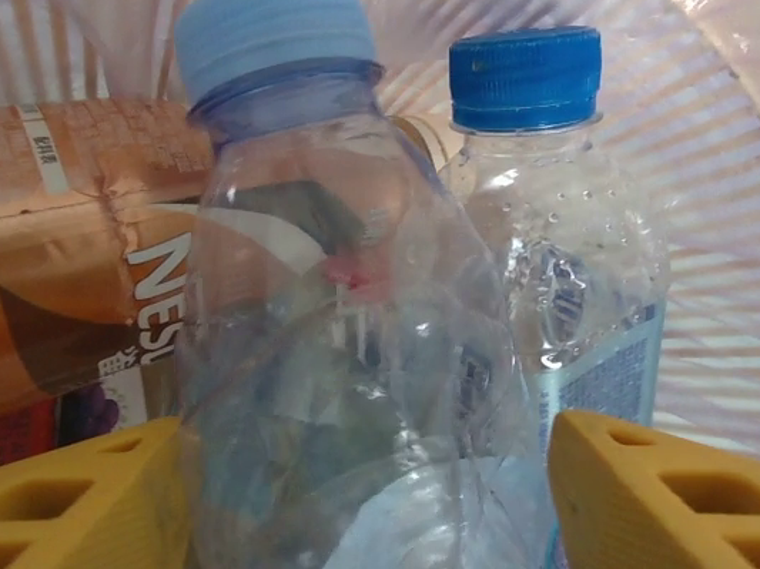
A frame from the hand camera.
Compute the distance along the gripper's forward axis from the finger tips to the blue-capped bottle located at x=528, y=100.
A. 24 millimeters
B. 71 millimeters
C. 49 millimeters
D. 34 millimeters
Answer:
C
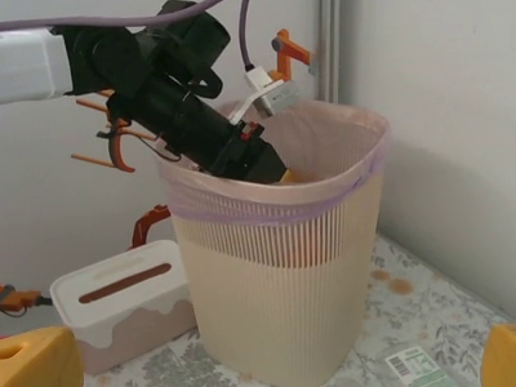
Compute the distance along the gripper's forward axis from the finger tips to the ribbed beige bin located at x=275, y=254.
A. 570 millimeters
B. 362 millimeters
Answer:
B
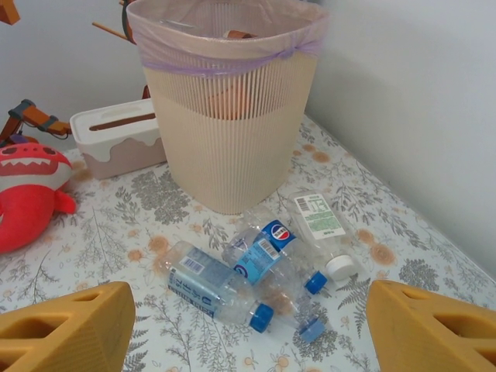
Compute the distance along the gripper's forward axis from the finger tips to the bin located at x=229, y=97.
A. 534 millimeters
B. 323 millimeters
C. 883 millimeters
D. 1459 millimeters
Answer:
B
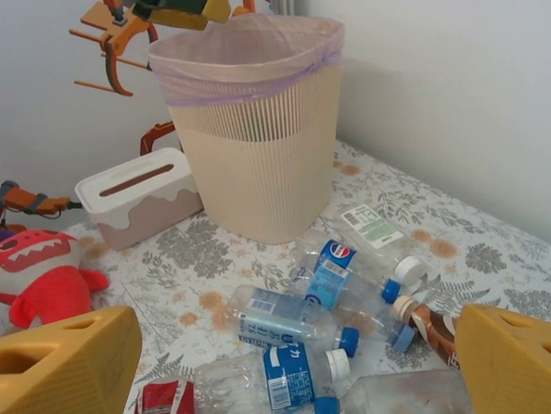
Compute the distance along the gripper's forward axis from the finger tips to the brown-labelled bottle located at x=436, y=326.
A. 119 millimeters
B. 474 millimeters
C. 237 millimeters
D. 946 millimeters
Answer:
C
